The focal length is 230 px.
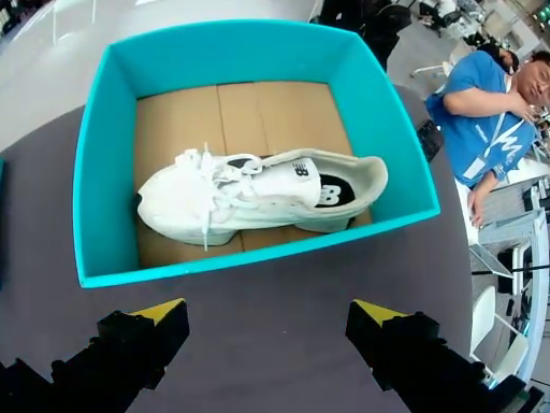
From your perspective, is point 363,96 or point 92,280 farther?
point 363,96

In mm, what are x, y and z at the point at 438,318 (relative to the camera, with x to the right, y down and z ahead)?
(347, 227, 338)

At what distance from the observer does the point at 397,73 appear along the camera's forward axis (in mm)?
1701

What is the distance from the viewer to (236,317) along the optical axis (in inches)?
10.78

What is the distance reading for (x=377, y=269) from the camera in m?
0.331

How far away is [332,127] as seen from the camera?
367 millimetres

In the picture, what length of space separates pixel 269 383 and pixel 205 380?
0.306 ft

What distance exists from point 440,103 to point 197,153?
2.845 feet

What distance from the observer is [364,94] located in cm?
30.0

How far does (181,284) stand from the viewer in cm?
26.9

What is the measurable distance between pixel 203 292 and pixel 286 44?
37.9cm

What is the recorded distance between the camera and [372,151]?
0.316m

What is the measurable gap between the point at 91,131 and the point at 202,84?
219 mm

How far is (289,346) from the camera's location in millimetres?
277

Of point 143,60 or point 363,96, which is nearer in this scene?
point 143,60

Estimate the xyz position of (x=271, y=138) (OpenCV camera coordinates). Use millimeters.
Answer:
(-5, -105, 338)

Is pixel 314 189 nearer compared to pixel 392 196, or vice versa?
pixel 314 189
